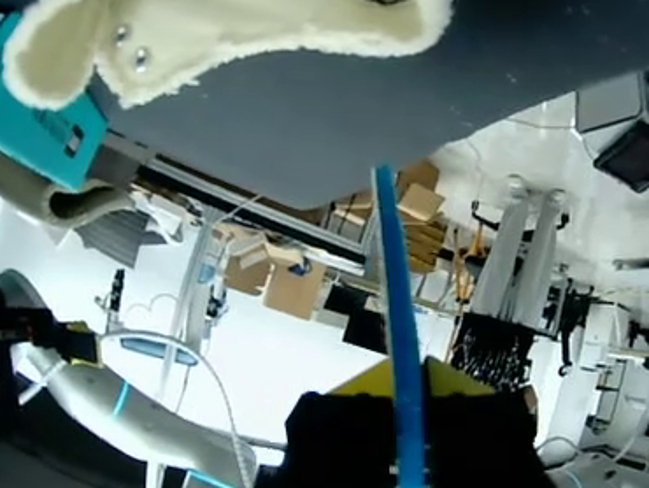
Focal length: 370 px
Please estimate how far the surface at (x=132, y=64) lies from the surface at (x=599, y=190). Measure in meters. 2.04
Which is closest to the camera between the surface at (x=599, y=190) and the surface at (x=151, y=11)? surface at (x=151, y=11)
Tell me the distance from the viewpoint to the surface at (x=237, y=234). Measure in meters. 1.55
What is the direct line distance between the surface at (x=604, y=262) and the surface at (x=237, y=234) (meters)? 2.81
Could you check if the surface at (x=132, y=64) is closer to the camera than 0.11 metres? No
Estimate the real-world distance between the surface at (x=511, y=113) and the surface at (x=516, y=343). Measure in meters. 1.61
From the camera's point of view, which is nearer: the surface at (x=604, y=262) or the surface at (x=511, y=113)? surface at (x=511, y=113)
